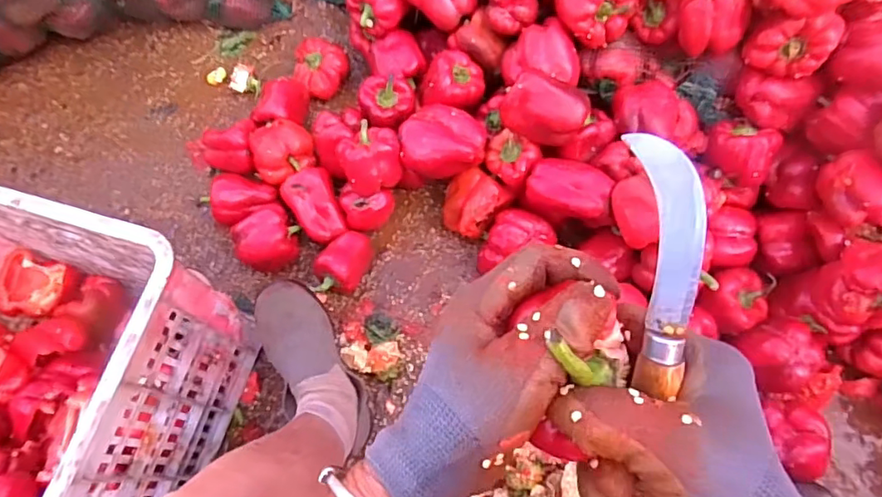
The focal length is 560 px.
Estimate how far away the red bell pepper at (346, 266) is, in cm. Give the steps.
Opposite edges: (366, 234), (331, 286)
Real size ≈ 8.8 cm
Size in the image = √((366 - 331)² + (286 - 234)²) = 63 px
Depth = focal length × real size / size in the image = 560 × 8.8 / 63 = 78.2 cm
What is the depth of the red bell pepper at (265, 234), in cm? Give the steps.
Opposite edges: (230, 230), (299, 230)
Real size ≈ 9.7 cm
Size in the image = 299 - 230 = 69 px
Depth = focal length × real size / size in the image = 560 × 9.7 / 69 = 78.7 cm
